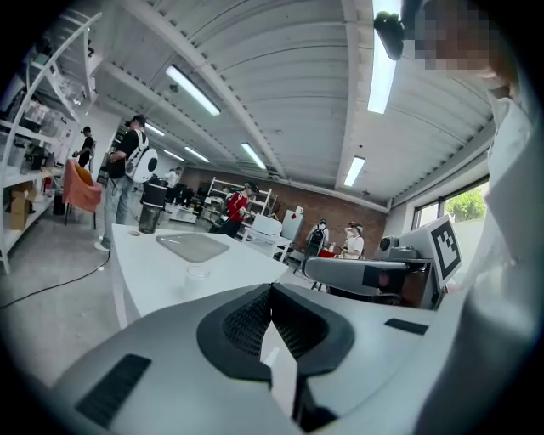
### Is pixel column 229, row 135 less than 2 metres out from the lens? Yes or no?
No.

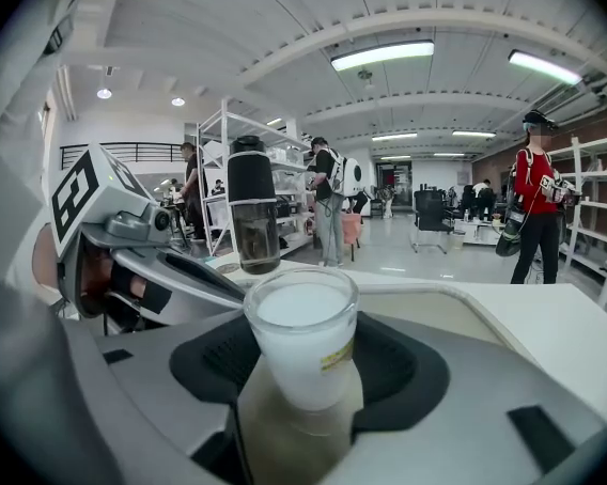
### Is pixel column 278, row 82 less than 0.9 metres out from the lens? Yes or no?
No.

